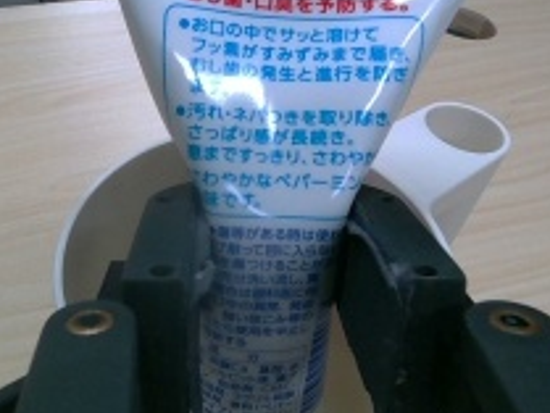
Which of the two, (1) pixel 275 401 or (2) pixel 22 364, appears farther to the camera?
(2) pixel 22 364

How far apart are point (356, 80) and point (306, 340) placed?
4.2cm

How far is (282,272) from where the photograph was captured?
90 mm

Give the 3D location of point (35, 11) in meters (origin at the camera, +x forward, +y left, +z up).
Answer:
(0.341, 0.151, 0.123)

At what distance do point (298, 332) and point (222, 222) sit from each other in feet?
0.071

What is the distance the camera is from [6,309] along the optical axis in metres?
0.195

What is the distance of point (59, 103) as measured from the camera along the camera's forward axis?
281 millimetres

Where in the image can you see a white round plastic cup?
[88, 235]

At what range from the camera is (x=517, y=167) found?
1.006 feet

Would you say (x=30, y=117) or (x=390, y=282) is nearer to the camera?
(x=390, y=282)

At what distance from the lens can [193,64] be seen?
0.086 meters

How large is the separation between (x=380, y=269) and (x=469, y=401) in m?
0.019

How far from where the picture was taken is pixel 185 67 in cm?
8.6

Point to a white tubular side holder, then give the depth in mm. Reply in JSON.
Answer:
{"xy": [448, 161], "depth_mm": 135}

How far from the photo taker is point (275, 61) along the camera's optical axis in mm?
87

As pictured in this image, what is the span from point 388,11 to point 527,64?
0.339m

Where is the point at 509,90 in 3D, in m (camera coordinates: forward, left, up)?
(0.360, -0.141, 0.071)

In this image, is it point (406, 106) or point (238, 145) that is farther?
point (406, 106)

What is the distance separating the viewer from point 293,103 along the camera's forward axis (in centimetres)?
8.7
